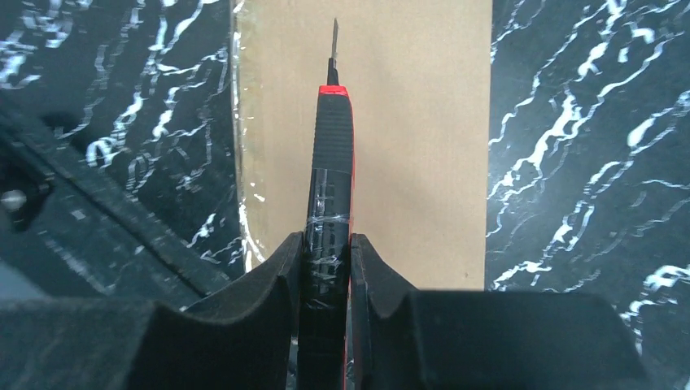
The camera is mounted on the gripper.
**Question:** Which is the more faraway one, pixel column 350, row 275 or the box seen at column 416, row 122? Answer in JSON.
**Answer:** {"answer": "box seen at column 416, row 122"}

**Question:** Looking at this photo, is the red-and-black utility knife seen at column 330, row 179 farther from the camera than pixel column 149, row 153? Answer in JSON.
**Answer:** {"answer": false}

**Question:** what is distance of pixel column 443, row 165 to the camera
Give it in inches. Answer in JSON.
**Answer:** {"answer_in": 10}

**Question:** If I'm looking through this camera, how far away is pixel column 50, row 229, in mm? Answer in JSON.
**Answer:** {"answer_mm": 376}

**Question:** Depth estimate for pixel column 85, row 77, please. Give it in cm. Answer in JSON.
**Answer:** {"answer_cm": 35}

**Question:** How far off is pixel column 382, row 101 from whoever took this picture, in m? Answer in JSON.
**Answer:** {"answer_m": 0.25}

